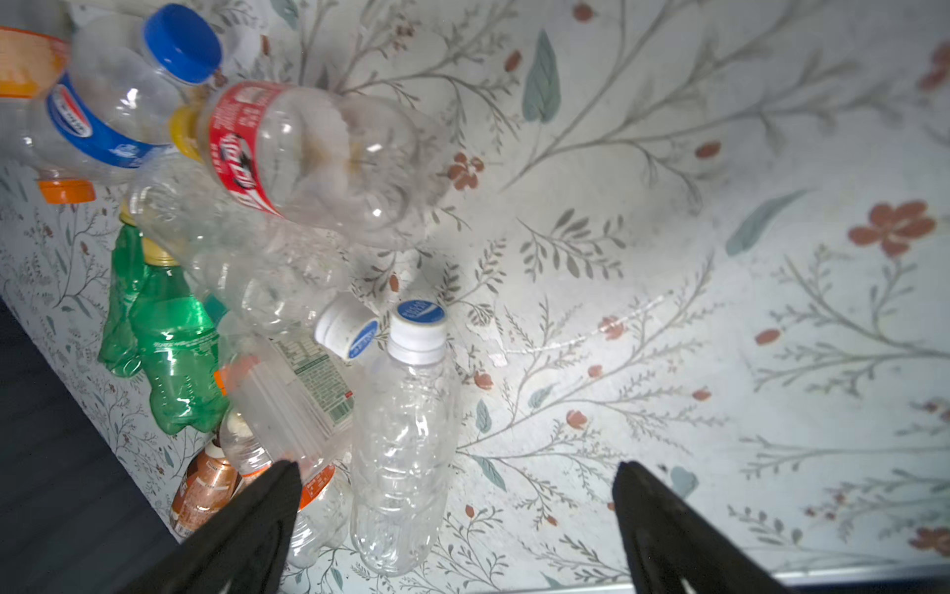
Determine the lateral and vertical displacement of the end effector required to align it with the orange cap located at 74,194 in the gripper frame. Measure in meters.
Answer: left 0.314 meters, up 0.030 meters
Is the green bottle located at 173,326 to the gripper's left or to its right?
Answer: left
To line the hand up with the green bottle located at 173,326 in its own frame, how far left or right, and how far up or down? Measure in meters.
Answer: left 0.210 meters, down 0.048 meters
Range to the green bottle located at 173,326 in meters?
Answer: 0.249 meters
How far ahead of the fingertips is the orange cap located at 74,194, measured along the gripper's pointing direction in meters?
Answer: 0.221 meters
